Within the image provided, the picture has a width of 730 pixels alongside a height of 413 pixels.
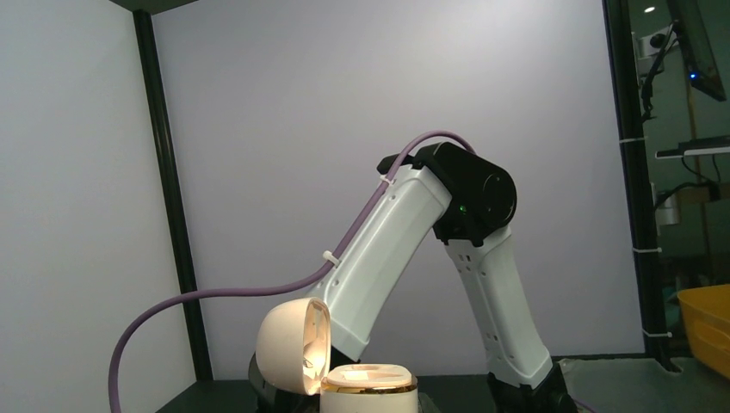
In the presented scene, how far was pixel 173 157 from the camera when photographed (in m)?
0.942

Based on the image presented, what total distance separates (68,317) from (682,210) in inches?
44.38

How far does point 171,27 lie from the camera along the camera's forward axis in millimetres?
932

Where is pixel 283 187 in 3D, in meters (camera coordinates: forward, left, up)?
(0.878, 0.198, 0.052)

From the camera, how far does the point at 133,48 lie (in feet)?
3.002

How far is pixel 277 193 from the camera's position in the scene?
88.3cm

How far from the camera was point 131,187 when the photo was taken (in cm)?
84.5

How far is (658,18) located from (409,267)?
2.120ft

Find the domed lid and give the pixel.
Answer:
[288, 340]

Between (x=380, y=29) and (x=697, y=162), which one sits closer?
(x=697, y=162)

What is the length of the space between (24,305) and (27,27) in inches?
19.78

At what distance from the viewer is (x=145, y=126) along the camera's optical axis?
2.985 ft

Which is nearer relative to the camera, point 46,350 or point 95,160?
point 46,350

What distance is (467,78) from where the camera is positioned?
0.764 metres

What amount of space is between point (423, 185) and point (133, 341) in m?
0.773

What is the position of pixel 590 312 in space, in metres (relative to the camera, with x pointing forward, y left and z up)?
(0.739, -0.441, -0.206)

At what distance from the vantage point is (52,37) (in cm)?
72.4

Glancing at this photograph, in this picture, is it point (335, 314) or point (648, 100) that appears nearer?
point (335, 314)
